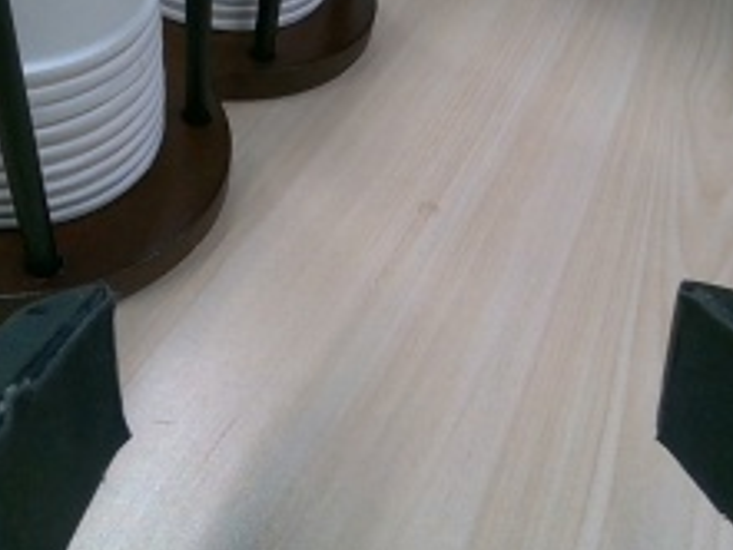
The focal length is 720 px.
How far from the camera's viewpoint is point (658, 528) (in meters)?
0.17

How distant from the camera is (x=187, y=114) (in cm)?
19.7

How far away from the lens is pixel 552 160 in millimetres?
242

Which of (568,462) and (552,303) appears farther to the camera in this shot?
(552,303)

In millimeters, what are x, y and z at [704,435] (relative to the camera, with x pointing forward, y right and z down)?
(91, 42, 20)

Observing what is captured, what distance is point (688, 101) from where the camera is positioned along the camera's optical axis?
0.28 m

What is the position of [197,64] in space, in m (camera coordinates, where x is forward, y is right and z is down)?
(0.186, -0.044, -0.055)

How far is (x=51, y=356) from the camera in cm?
7.7

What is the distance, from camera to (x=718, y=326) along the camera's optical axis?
8.8cm

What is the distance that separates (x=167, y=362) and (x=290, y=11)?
129mm

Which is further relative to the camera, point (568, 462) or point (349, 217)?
point (349, 217)

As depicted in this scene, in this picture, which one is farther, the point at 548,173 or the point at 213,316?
the point at 548,173

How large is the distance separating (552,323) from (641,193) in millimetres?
71

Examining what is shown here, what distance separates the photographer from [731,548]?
0.17 meters

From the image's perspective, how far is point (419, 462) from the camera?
0.533ft

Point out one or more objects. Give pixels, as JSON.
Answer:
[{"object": "rack", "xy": [14, 240]}]

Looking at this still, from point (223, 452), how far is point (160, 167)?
0.256 feet

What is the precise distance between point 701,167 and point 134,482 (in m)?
0.21
